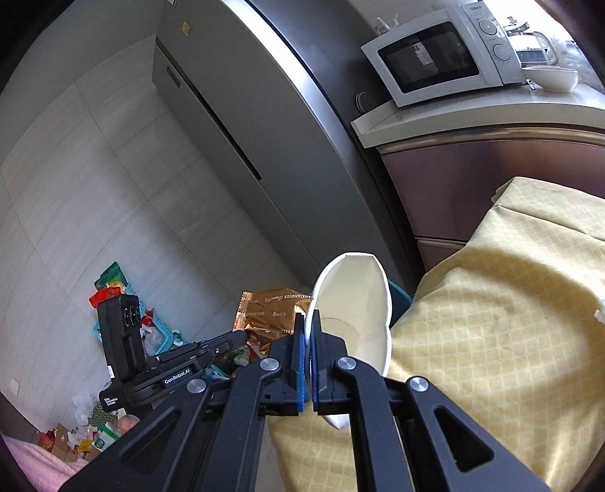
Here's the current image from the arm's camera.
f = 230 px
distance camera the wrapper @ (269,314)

0.233 meters

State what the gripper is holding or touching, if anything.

The gripper is holding a white paper cup by its rim.

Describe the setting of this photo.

It looks like a kitchen area with a light tiled floor, a tall fridge and a counter.

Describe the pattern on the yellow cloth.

The yellow cloth has a repeating grid-like pattern of pale lines.

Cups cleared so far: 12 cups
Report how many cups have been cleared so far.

12 cups

